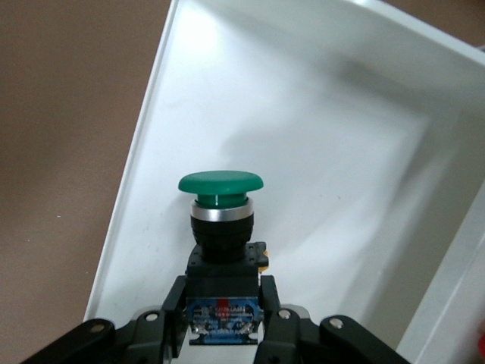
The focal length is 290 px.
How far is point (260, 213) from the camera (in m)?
0.239
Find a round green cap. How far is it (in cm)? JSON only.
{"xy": [220, 184], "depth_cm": 13.4}
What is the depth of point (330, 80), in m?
0.220
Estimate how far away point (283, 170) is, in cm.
23.2
